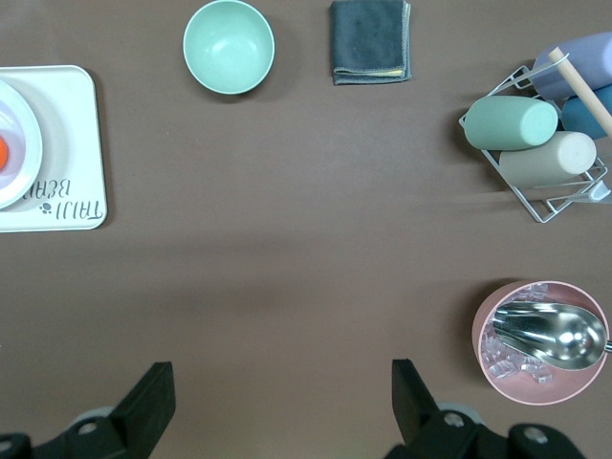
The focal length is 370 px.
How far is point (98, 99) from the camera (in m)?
0.603
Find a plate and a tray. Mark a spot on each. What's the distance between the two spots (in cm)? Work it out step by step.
Plate: pixel (20, 129), depth ≈ 60.4 cm
Tray: pixel (64, 200), depth ≈ 62.2 cm
Gap across the image ≈ 13.0 cm
Depth gap = 62.2 − 60.4 = 1.8 cm
Distance = √(gap across the image² + depth gap²) = √(13.0² + 1.8²) = 13.1 cm
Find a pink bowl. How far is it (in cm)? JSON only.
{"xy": [519, 387], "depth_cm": 59.4}
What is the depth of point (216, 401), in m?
0.666
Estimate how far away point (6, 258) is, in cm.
63.6
